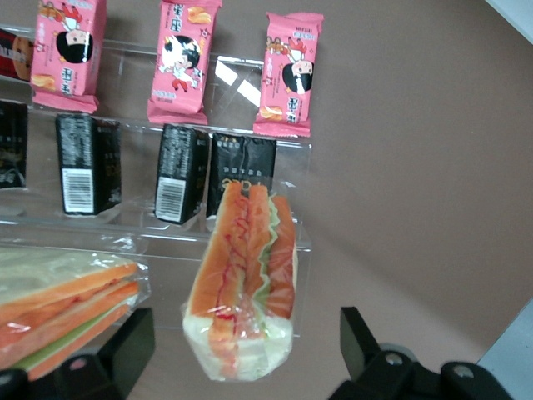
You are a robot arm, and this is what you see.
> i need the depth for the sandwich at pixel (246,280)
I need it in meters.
0.155
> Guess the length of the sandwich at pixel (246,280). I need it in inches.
5.7
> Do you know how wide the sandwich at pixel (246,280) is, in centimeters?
4.9
